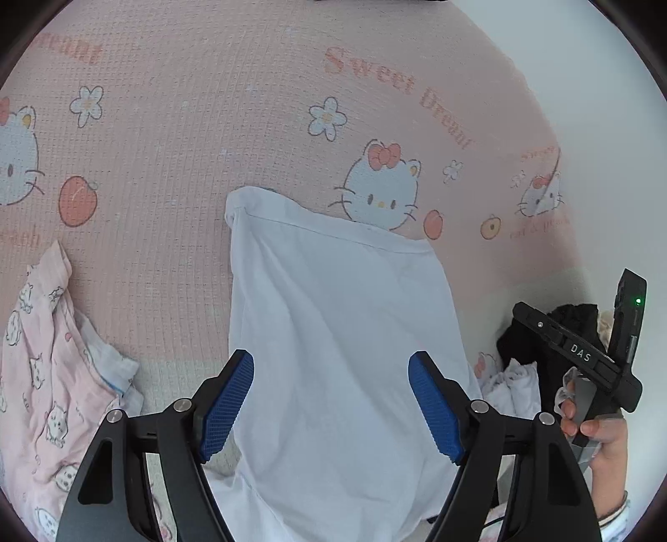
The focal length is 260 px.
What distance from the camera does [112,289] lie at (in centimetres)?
21.5

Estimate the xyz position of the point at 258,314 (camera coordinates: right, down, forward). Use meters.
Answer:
(-0.083, 0.037, 0.287)

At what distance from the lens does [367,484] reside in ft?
0.739

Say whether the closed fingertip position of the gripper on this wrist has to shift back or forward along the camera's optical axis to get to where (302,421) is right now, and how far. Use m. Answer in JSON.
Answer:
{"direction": "forward", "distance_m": 0.104}

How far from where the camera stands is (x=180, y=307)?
0.249m

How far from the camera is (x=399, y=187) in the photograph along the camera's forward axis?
0.425m

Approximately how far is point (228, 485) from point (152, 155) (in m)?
0.378

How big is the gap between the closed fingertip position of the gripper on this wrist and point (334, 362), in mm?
161

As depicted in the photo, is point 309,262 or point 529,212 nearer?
point 309,262

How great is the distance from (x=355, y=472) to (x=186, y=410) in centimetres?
24.7

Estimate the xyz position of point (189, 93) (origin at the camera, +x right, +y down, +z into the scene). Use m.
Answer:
(-0.173, -0.232, 0.214)

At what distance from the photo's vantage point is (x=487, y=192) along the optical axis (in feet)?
1.657

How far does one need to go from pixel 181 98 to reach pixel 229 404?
0.335 meters

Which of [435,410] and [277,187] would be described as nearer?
[435,410]

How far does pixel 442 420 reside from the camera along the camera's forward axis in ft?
0.247

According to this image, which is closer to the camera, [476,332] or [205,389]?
[205,389]

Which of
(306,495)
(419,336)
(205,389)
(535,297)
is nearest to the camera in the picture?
(205,389)

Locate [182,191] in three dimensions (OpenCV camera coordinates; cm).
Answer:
(-18.4, -11.3, 26.6)

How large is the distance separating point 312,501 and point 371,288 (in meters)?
0.298

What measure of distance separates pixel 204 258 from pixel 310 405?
0.207m

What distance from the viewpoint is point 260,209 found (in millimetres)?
309

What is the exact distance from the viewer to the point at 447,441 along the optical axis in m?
0.068

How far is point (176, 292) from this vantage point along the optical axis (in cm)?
25.3

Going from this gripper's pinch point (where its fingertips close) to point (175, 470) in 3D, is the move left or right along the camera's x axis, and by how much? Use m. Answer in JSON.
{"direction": "left", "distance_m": 0.040}

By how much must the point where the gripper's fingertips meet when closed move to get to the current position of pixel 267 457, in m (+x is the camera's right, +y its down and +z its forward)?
(-0.062, 0.137, 0.071)

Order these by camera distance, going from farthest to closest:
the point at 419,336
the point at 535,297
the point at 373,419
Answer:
the point at 535,297, the point at 419,336, the point at 373,419

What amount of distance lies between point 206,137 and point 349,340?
12.41 inches
